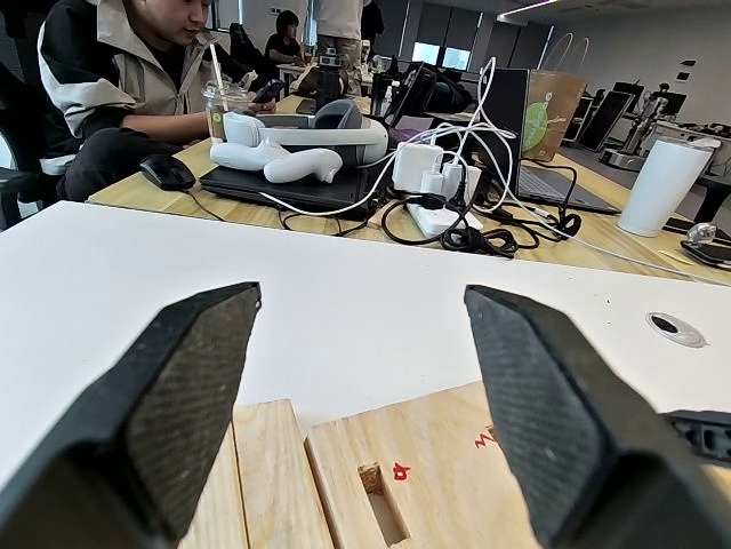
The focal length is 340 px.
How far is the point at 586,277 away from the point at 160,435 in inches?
20.88

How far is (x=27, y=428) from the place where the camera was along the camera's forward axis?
7.77 inches

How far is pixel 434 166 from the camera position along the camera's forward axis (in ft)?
1.88

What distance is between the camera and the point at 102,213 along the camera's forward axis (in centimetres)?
42.0

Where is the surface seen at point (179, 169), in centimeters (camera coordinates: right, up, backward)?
(-28.5, 17.7, -54.1)

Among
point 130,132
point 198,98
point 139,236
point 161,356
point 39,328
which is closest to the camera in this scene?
point 161,356

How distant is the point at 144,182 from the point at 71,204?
0.12 metres

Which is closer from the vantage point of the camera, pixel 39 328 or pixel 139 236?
pixel 39 328

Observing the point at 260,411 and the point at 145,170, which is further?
the point at 145,170

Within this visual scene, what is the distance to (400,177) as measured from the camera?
59.6 cm

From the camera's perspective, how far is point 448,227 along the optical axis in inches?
20.04

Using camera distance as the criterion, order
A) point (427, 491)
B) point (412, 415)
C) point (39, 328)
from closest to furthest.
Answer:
point (427, 491)
point (412, 415)
point (39, 328)

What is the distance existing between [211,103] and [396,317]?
591 millimetres

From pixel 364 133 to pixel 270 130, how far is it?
16.5 centimetres

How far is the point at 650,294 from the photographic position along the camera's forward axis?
0.45 metres

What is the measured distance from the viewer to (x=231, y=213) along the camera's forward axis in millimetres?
493

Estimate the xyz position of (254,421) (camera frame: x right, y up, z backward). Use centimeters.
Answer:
(-6.3, -7.9, -19.9)

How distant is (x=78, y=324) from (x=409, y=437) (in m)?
0.26

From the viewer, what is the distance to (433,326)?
332 mm

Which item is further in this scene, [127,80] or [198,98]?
[198,98]

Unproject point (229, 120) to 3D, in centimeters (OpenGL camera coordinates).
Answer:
(-22.4, 27.2, -58.0)

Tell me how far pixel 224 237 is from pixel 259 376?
0.742ft

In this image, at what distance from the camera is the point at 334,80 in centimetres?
117.7
